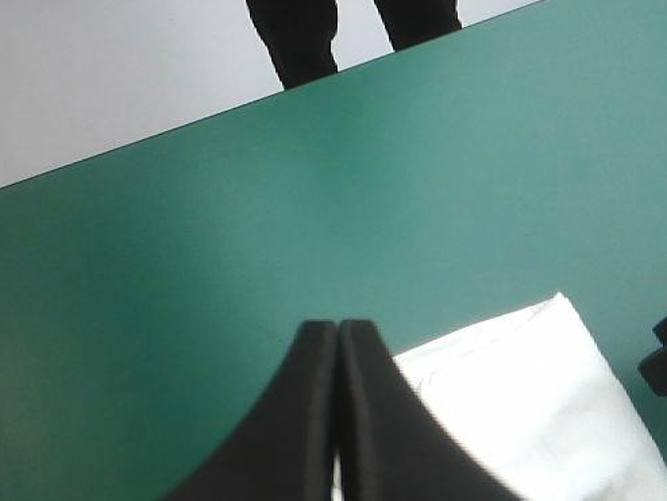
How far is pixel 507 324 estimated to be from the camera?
1.753 ft

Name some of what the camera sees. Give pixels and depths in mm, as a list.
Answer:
- T-shirt (544,415): 493 mm

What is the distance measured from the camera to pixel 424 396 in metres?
0.503

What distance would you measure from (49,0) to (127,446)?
2140 millimetres

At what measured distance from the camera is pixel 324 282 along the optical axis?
22.50 inches

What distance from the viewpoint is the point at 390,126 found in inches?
25.62

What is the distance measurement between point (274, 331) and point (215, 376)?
0.057 metres

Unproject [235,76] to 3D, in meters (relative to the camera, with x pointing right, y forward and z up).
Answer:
(-0.298, 1.994, 0.530)

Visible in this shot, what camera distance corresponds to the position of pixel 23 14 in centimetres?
220.3

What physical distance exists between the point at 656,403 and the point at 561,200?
182mm

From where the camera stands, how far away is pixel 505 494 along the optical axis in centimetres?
7.1

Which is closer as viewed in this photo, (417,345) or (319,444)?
(319,444)

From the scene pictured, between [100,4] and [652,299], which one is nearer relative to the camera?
[652,299]

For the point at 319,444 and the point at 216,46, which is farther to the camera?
the point at 216,46

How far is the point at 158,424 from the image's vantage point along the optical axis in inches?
20.65

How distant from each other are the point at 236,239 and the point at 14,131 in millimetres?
1634

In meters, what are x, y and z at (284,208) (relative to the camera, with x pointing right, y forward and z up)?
(-0.045, 0.614, 0.039)

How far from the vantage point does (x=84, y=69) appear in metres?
2.059
